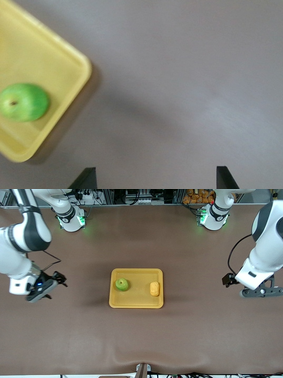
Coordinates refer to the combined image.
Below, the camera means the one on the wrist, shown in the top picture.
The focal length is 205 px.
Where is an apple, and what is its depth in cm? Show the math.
Position in the image: (23, 103)
Endpoints: (25, 83), (25, 121)
Apparent size = 121 - 83 = 38 px
Physical size: about 7.4 cm
Depth = focal length * physical size / apparent size = 205 * 7.4 / 38 = 39.9 cm
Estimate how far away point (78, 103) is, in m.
0.446
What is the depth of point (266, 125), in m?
0.412
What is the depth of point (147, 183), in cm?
42.6
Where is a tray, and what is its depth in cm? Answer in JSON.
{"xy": [53, 58], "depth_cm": 45.0}
